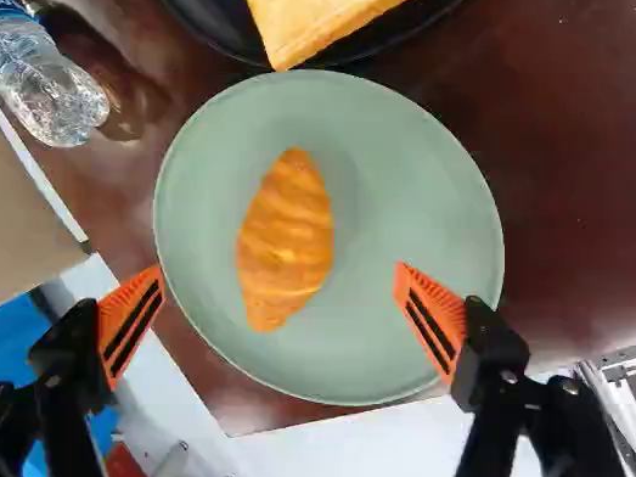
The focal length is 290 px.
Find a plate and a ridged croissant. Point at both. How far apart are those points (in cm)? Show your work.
Plate: at (414, 191), depth ≈ 18.5 cm
Ridged croissant: at (287, 242), depth ≈ 18.5 cm
Offset in the image plane ≈ 8.7 cm
Depth offset = 18.5 − 18.5 = 0.0 cm
Total distance = √(offset in the image plane² + depth offset²) = √(8.7² + 0.0²) = 8.7 cm
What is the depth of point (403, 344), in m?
0.210
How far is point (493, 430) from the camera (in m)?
0.087
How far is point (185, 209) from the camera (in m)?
0.250
